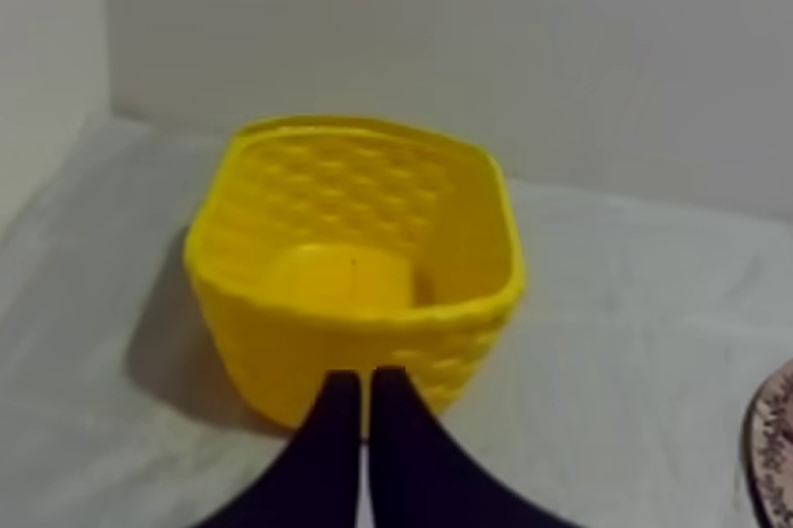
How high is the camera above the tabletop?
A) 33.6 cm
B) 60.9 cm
A
